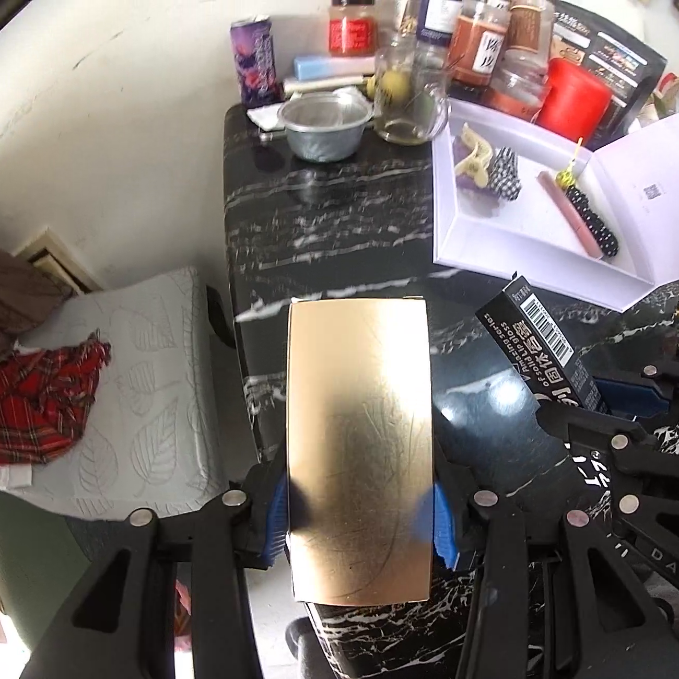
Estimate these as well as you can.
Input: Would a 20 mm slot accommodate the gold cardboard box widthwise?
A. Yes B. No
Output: B
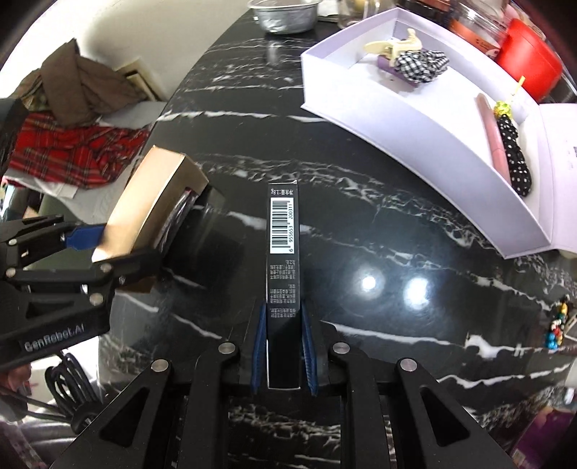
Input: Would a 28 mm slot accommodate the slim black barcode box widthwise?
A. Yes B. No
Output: A
